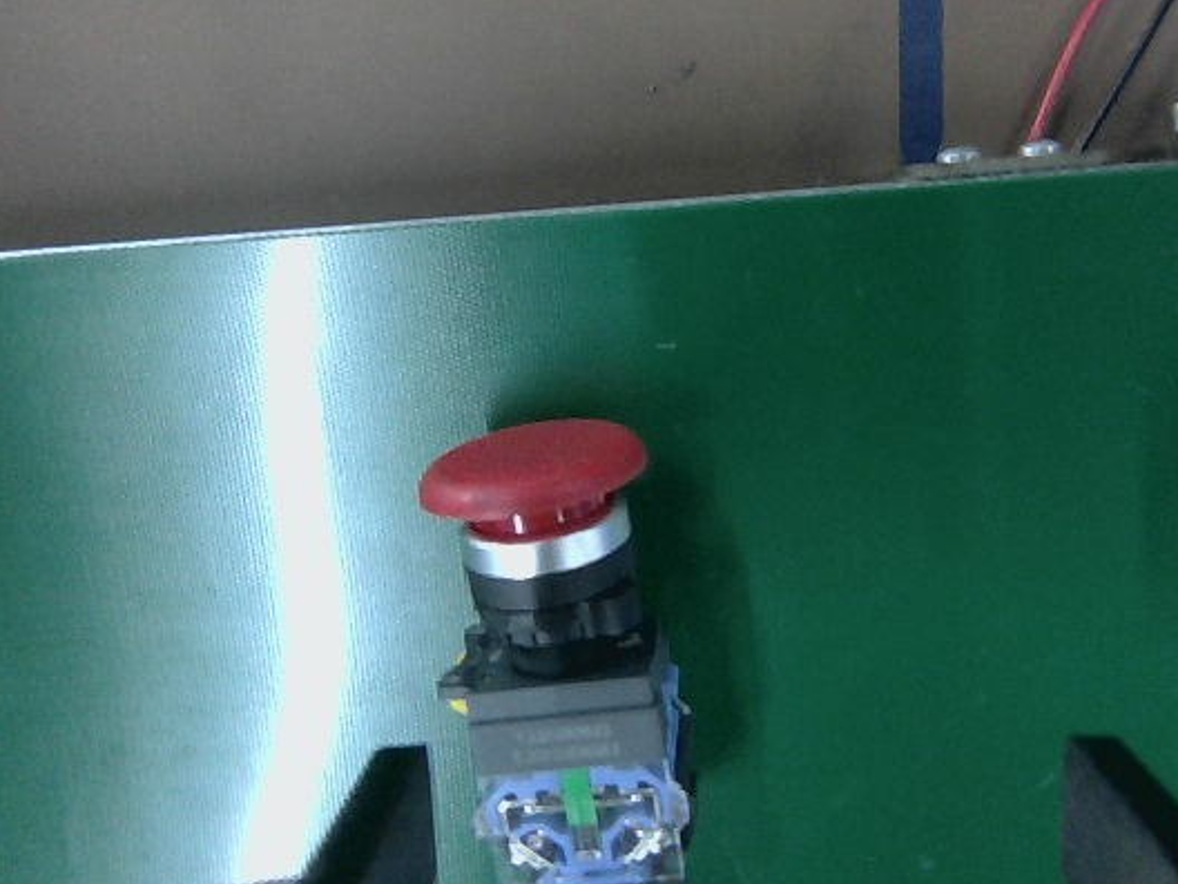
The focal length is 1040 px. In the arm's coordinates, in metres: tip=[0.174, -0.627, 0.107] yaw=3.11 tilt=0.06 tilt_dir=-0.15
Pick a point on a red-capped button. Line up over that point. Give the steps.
Red-capped button: at (547, 637)
Spot straight below the gripper: (740, 665)
Offset right in the image: about -0.032 m
Offset up in the image: about 0.015 m
Image right, in the arm's axes = (cos(yaw), sin(yaw)) = (cos(3.11), sin(3.11)) = (-1.000, 0.032)
Image up, in the arm's axes = (-sin(yaw), cos(yaw)) = (-0.032, -1.000)
Move = offset right * image right + offset up * image up = -0.032 * (-1.000, 0.032) + 0.015 * (-0.032, -1.000) = (0.032, -0.016) m
Target = tip + move = (0.174, -0.627) + (0.032, -0.016) = (0.206, -0.643) m
Distance to move = sqrt(0.032^2 + (-0.016)^2) = 0.036 m
Lined up already (within 0.02 m)? 0.036 >= 0.02, so no
